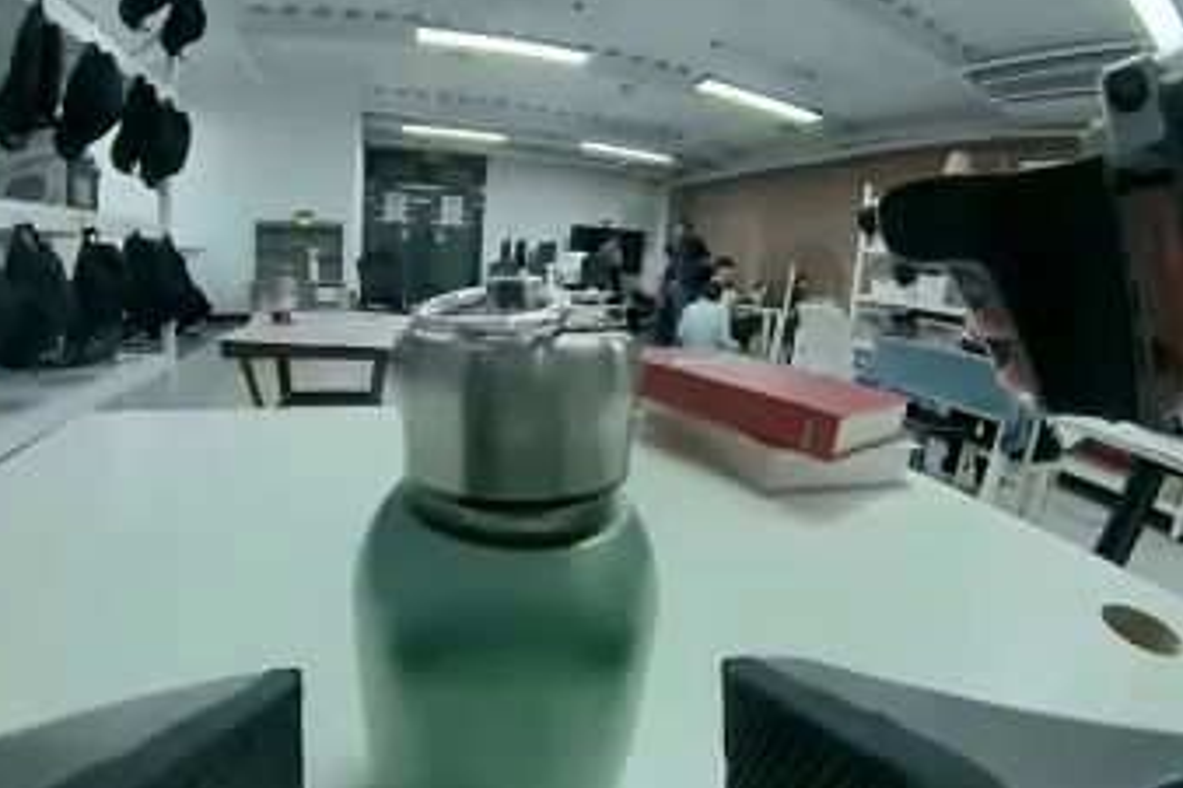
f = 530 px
1. The lid — depth? (Unit: cm) Number only.
8.6
2. 3 cm: is the lid wider than that? Answer yes or no.
Yes.
